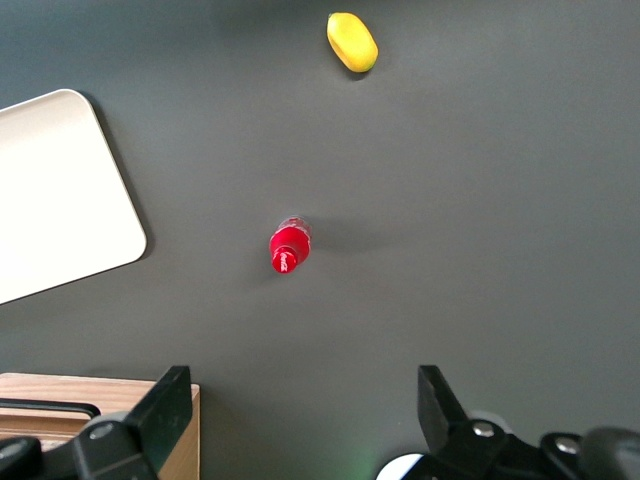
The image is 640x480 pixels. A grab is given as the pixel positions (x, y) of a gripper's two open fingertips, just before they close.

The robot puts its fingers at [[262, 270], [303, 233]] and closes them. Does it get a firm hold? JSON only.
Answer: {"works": true}

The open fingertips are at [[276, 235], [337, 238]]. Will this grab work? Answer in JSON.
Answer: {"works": false, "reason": "slips"}

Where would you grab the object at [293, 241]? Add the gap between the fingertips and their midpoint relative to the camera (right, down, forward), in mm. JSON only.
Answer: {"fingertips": [[256, 250], [317, 252]], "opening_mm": 75, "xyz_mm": [-47, 13, 480]}

